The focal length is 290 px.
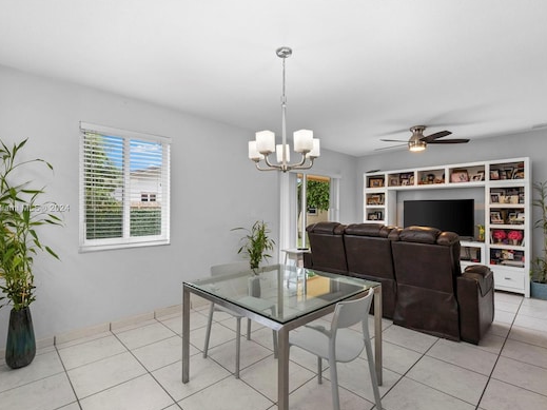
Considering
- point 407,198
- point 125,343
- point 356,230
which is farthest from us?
point 407,198

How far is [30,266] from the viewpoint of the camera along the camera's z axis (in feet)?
8.52

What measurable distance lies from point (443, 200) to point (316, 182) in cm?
238

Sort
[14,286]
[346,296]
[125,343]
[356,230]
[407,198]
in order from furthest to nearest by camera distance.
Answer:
1. [407,198]
2. [356,230]
3. [125,343]
4. [14,286]
5. [346,296]

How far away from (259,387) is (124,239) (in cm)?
218

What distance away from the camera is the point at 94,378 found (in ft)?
7.29

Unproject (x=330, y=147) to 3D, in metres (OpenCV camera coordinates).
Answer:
(1.15, -1.17, 5.87)

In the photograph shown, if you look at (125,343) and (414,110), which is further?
(414,110)

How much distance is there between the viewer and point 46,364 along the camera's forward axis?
2.42m

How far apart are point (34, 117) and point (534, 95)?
516 cm

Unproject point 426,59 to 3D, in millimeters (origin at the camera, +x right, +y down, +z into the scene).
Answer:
(1285, -1222, 2461)

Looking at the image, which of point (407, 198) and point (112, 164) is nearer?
point (112, 164)

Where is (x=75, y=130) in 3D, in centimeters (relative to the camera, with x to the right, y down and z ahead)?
(-200, -75, 292)

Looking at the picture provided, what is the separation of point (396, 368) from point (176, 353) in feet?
6.29

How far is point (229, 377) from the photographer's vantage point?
7.36ft

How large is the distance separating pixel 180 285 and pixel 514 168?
5.39m

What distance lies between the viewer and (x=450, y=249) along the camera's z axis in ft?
8.89

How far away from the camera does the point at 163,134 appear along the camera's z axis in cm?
357

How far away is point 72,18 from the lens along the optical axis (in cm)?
194

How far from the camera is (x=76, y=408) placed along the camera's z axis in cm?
189

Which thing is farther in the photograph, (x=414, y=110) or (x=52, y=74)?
(x=414, y=110)

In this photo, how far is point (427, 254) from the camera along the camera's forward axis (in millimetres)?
2830

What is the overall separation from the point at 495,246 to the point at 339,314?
4.48m
